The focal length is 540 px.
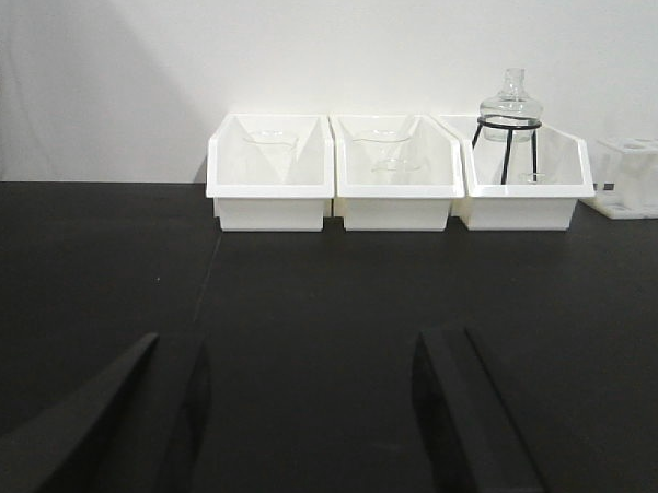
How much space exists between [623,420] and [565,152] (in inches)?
16.59

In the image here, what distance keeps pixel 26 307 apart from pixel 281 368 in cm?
25.2

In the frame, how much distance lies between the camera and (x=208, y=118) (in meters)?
0.81

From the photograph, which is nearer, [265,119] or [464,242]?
[464,242]

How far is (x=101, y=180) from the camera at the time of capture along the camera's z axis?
84.0cm

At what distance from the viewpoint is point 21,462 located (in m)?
0.07

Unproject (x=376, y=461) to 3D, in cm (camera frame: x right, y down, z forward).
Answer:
(2.8, 13.1, 33.7)

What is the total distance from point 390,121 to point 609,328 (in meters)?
0.45

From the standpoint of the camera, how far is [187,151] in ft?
2.72

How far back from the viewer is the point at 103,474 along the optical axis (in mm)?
75

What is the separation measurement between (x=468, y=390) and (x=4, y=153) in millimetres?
900

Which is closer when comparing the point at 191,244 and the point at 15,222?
the point at 191,244

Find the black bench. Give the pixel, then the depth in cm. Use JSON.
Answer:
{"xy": [306, 296], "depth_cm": 52.1}

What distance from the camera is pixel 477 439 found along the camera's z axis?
83 mm

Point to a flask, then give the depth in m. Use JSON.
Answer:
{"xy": [508, 97], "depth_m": 0.683}

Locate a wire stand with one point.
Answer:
(508, 122)

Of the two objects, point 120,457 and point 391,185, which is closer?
point 120,457

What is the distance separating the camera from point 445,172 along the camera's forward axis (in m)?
0.66

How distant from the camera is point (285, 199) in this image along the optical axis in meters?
0.64

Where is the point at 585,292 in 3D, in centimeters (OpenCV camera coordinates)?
(25.2, 4.5, 54.7)
